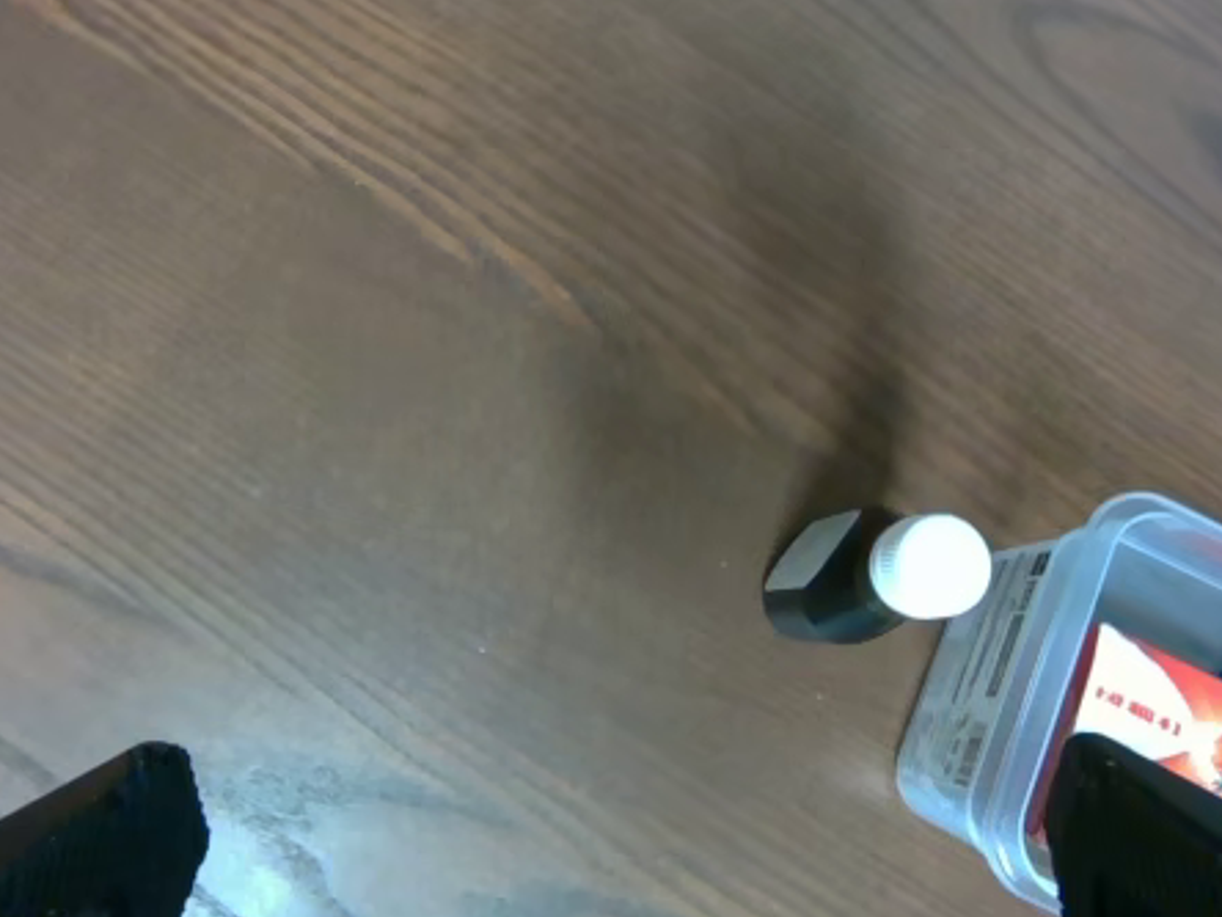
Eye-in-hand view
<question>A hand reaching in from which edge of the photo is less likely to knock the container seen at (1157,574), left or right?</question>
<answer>left</answer>
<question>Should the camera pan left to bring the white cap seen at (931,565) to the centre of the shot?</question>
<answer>no</answer>
